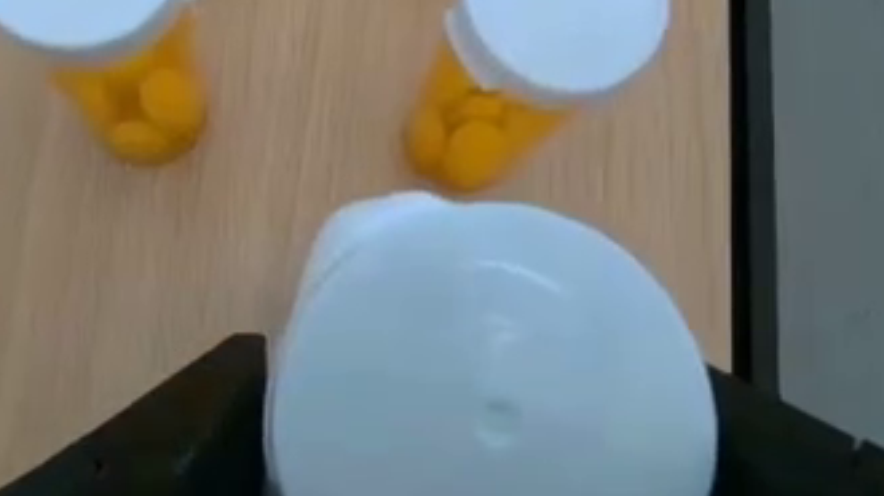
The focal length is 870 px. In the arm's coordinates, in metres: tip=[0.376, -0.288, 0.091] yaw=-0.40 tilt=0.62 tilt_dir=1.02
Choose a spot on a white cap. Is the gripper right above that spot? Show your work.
White cap: at (486, 432)
Spot straight below the gripper: (433, 362)
Gap right in the picture ≈ -0.001 m
Gap up in the picture ≈ -0.009 m
Picture right, in the arm's axes = (cos(yaw), sin(yaw)) = (cos(-0.40), sin(-0.40)) = (0.921, -0.389)
Picture up, in the arm's axes = (-sin(yaw), cos(yaw)) = (0.389, 0.921)
Move = gap right · picture right + gap up · picture up = -0.001 · (0.921, -0.389) + (-0.009) · (0.389, 0.921) = (-0.004, -0.008) m
New position = tip + move = (0.376, -0.288) + (-0.004, -0.008) = (0.372, -0.296) m
Length of the move = √((-0.004)² + (-0.008)²) = 0.009 m
Lined up (within 0.02 m)? 0.009 < 0.02, so yes
